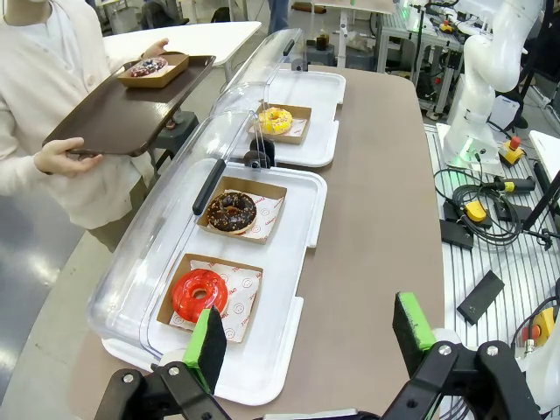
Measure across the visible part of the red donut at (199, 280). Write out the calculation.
Actual size ≈ 8.7 cm
Opposite edges: (172, 304), (225, 284)
Size in pixels = √((225 − 172)² + (304 − 284)²) = 57 px
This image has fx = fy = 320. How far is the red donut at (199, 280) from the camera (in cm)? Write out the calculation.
Distance = focal length × actual size / size in pixels = 320 × 8.7 / 57 = 48.8 cm
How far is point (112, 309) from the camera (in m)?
0.314
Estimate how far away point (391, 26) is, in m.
1.981
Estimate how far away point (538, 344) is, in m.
0.505
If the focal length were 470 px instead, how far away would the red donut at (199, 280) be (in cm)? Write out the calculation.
Distance = focal length × actual size / size in pixels = 470 × 8.7 / 57 = 71.7 cm
